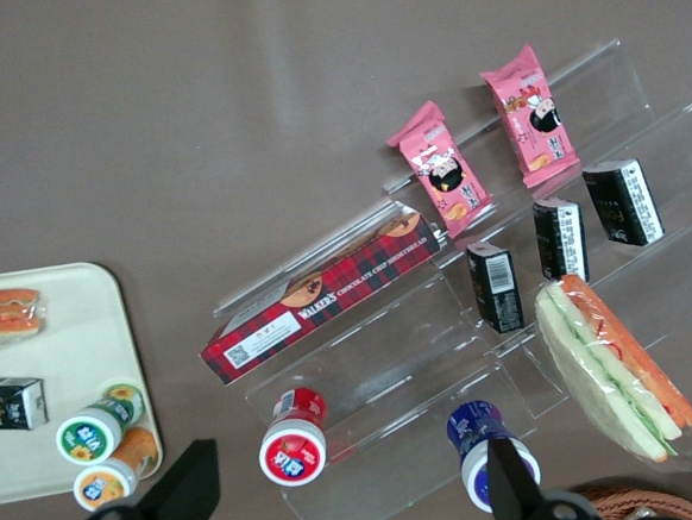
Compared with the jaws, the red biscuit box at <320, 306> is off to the left.
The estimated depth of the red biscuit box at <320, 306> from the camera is 41 centimetres.
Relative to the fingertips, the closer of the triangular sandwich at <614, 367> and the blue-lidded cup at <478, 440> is the blue-lidded cup.
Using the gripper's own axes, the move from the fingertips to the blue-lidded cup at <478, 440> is 8 centimetres right, 9 centimetres down and 18 centimetres forward.
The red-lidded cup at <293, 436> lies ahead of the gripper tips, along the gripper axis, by 21 centimetres.
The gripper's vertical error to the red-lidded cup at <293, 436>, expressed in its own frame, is 10 centimetres down.
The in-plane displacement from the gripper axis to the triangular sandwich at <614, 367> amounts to 18 centimetres right and 3 centimetres down.
